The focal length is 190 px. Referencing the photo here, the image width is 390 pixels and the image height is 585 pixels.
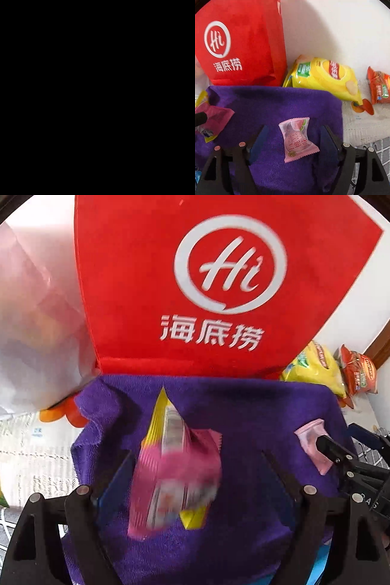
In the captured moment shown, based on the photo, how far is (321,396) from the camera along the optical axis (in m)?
0.235

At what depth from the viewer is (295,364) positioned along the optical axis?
23.9 cm

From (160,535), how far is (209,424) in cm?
12.8

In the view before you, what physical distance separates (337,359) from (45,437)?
60.3cm

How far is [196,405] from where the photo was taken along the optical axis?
20.6 cm

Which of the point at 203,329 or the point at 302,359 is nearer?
the point at 203,329

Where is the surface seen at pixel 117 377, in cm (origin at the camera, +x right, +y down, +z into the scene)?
(-7.7, -1.3, 17.3)

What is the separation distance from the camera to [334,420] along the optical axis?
8.74 inches

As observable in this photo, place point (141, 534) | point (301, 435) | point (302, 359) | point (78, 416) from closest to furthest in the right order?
point (141, 534) → point (78, 416) → point (301, 435) → point (302, 359)

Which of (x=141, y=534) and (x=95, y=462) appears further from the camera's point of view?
(x=95, y=462)

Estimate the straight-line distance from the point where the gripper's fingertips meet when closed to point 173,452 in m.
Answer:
0.020

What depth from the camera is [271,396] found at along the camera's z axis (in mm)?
225

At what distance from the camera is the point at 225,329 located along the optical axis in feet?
0.518

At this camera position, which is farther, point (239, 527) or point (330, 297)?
point (239, 527)

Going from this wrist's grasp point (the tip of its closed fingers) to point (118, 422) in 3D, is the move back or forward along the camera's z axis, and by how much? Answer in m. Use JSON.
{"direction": "forward", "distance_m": 0.037}

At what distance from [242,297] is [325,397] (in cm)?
21.1

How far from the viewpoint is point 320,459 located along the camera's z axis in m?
0.186

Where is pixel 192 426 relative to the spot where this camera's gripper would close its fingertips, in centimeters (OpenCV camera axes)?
(-0.4, -0.6, 6.8)

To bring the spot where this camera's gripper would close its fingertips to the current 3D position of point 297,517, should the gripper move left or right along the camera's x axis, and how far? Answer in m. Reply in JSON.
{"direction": "right", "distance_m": 0.042}

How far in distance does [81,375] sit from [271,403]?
23.9 centimetres

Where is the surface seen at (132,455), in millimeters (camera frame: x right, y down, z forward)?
(-38, 39, 101)

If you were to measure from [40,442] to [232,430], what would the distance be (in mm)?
225

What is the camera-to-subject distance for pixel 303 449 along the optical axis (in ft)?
0.669

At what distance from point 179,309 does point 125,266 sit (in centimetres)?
5.6

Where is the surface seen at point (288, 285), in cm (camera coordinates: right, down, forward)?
(7.5, -8.7, 11.9)

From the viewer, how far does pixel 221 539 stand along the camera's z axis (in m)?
0.132

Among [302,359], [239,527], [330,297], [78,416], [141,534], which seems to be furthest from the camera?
[302,359]
